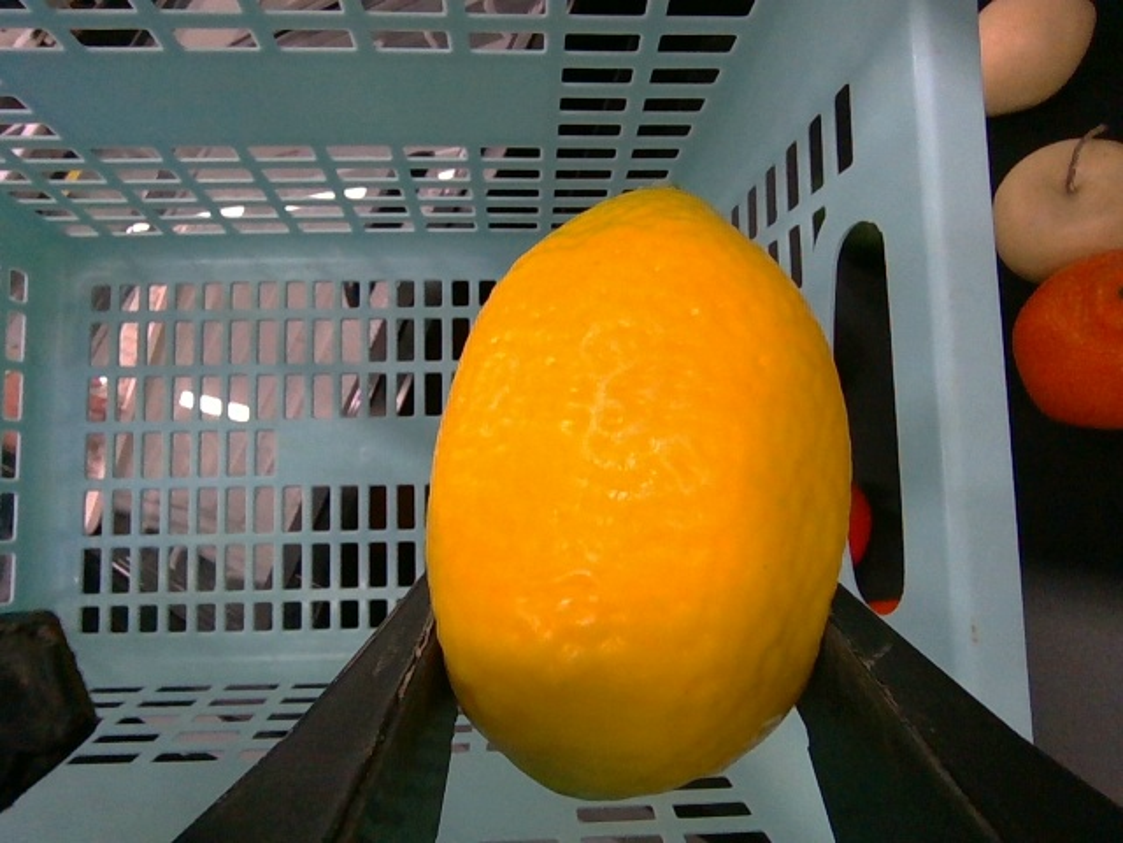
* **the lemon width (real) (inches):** 2
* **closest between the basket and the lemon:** lemon
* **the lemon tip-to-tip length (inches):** 3
